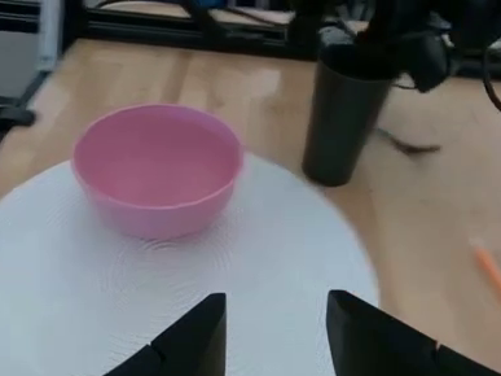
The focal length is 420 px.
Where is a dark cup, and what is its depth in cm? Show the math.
Position in the image: (341, 121)
Edge pixels: (323, 184), (362, 51)
Apparent size = sqrt((362 - 323)^2 + (184 - 51)^2) = 139 px
Physical size: about 13.8 cm
Depth = focal length * physical size / apparent size = 420 * 13.8 / 139 = 41.7 cm
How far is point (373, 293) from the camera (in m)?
0.37
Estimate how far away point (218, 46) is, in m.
0.65
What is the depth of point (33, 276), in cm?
35.0
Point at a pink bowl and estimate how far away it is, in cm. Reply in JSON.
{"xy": [159, 157], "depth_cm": 42.7}
